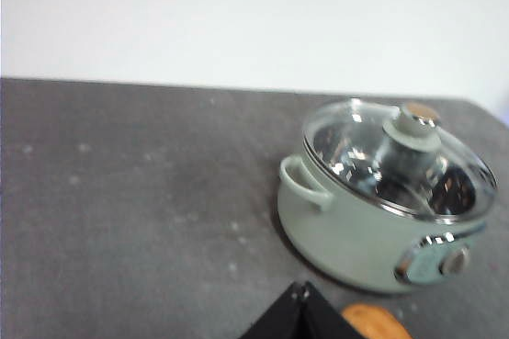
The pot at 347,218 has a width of 21.6 cm.
